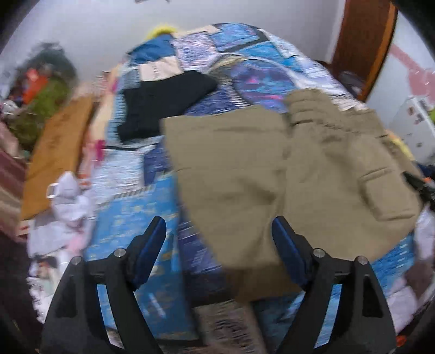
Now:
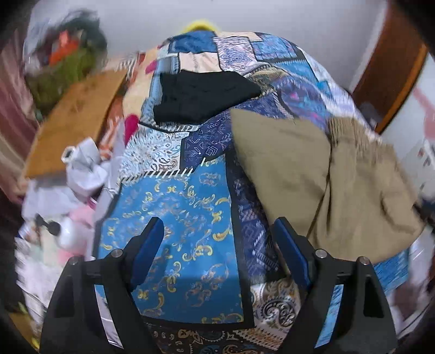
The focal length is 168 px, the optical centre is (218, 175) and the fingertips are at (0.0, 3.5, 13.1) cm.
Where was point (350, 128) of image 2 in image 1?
[311, 104]
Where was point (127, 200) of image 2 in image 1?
[103, 226]
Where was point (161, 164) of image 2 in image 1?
[127, 185]
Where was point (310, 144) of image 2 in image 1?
[256, 136]
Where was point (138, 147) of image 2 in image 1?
[109, 172]
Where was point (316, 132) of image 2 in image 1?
[268, 118]
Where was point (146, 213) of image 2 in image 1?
[117, 236]
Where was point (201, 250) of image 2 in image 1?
[155, 271]
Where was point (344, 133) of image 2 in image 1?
[304, 112]
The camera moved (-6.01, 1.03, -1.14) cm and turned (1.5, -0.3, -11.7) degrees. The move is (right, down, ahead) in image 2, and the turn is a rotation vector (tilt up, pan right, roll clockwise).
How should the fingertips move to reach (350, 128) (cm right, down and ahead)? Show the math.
Match in image 1: (311, 104)
Lens distortion: too large to triangulate
Depth by eye ≈ 17.6 cm
Right of the camera ≈ 18.7 cm
Down from the camera ≈ -6.7 cm
From the fingertips = (right, down, depth) - fingertips = (18.7, -6.7, 17.6) - (0.0, 3.5, 13.1) = (18.7, -10.2, 4.5) cm
Between the fingers? no
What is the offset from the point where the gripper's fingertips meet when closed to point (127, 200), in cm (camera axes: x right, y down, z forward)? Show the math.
Match in image 1: (103, 226)
Lens distortion: too large to triangulate
Depth by eye ≈ 22.9 cm
Right of the camera ≈ -13.9 cm
Down from the camera ≈ 3.8 cm
From the fingertips = (right, down, depth) - fingertips = (-13.9, 3.8, 22.9) - (0.0, 3.5, 13.1) = (-13.9, 0.3, 9.8) cm
Between the fingers? no
